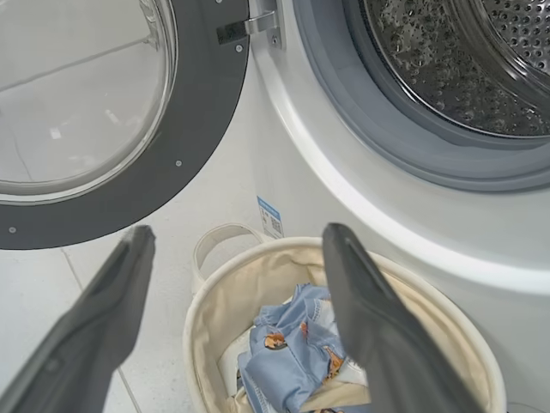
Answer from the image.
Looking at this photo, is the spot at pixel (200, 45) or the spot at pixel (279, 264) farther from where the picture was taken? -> The spot at pixel (279, 264) is further away.
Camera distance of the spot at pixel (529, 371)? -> Maybe 39.5 cm.
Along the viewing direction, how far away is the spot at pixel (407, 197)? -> I'd estimate 44.8 cm.
